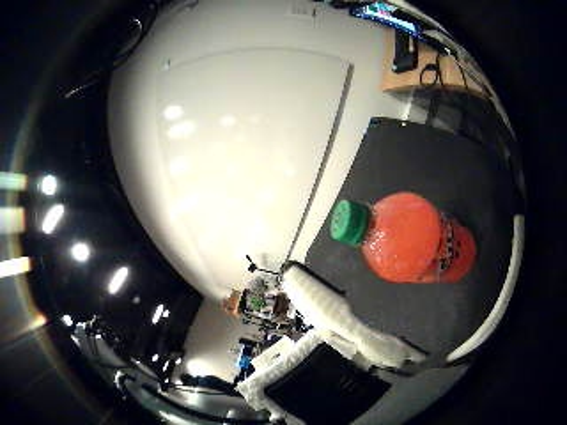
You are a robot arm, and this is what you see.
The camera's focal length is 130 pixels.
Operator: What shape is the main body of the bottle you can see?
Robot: Rounded, like a ball
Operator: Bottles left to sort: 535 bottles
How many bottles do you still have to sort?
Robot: 535 bottles
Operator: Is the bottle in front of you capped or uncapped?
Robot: Capped
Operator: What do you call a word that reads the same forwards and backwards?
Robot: A word that reads the same in both directions is called a palindrome.
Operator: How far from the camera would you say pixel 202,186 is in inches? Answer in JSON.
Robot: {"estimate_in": 40.7}
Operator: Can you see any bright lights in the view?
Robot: Yes, several
